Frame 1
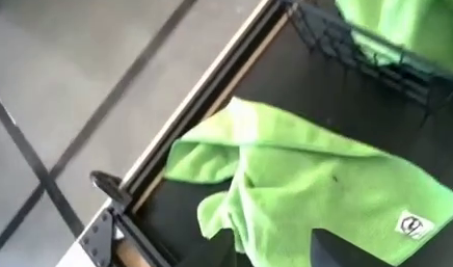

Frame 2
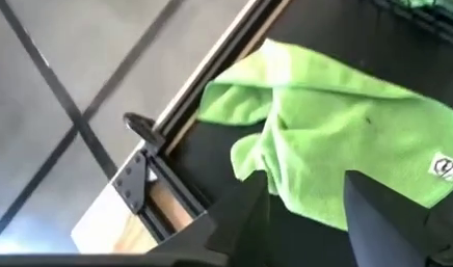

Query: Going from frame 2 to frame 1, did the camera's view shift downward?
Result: No
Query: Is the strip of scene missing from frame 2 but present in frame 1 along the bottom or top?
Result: Top
